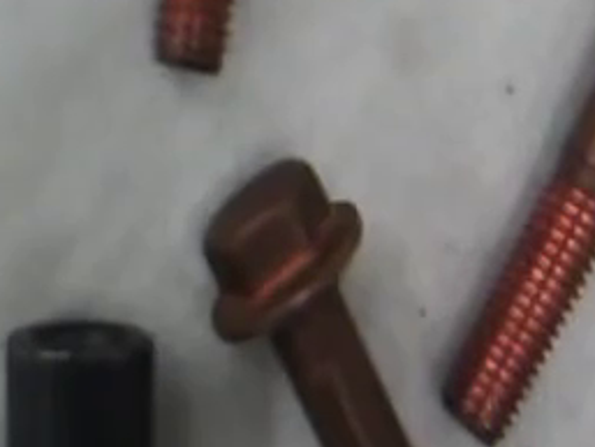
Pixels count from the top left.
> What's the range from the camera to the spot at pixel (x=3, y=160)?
12.1 cm
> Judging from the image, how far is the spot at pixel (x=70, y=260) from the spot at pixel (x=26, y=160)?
1.2 cm
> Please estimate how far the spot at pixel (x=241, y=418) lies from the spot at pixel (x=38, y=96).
4.4 cm
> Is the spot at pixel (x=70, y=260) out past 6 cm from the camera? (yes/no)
yes
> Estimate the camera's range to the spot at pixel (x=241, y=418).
13.3 cm
